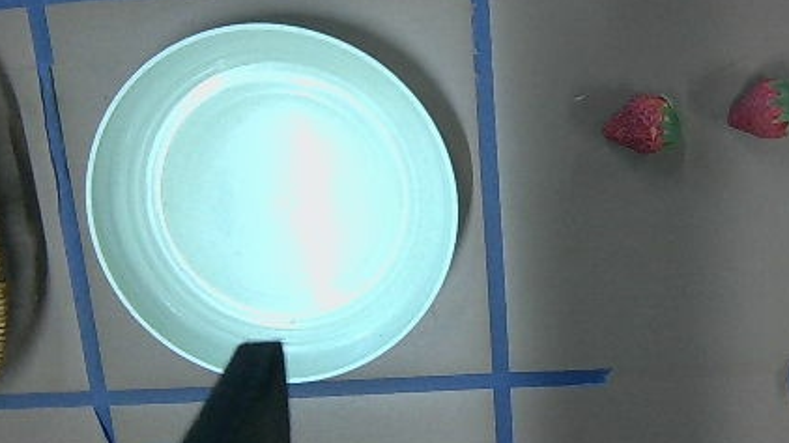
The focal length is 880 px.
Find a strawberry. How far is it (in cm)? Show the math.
Location: (645, 126)
Edges: (606, 123), (679, 123)
Size in the image = 679 − 606 = 73 px
Real size ≈ 3.7 cm
Distance from the camera = focal length × real size ÷ size in the image = 880 × 3.7 ÷ 73 = 44.6 cm
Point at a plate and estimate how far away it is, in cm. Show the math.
Location: (272, 189)
Edges: (88, 202), (457, 202)
Size in the image = 457 − 88 = 369 px
Real size ≈ 19.6 cm
Distance from the camera = focal length × real size ÷ size in the image = 880 × 19.6 ÷ 369 = 46.7 cm
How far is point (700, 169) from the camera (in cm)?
47.4
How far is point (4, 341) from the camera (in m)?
0.470
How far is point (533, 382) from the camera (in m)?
0.505
